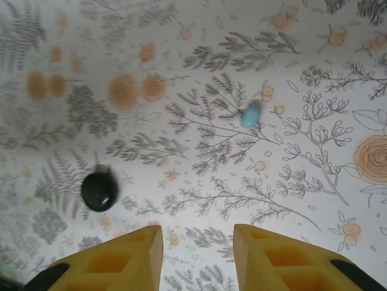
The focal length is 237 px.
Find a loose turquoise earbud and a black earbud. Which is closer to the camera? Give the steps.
Loose turquoise earbud: pixel (249, 115), depth ≈ 21.1 cm
Black earbud: pixel (100, 191), depth ≈ 27.7 cm
Comparison: 21.1 < 27.7
Closer to the camera: loose turquoise earbud
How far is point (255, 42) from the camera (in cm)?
21.4
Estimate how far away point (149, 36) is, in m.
0.25
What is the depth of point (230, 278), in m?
0.25
